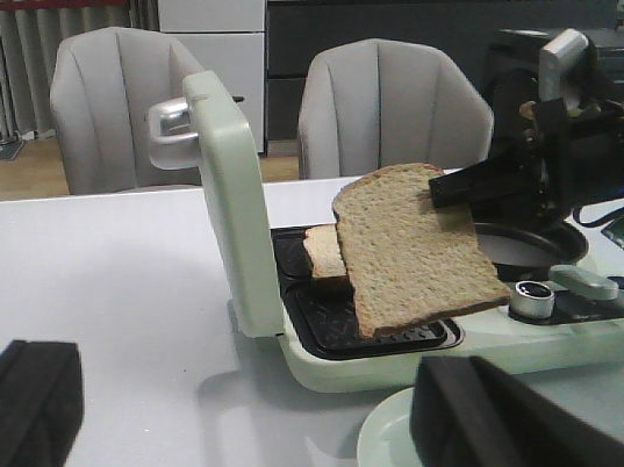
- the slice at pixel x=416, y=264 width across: 9cm
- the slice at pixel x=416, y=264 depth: 41cm
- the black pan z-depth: 60cm
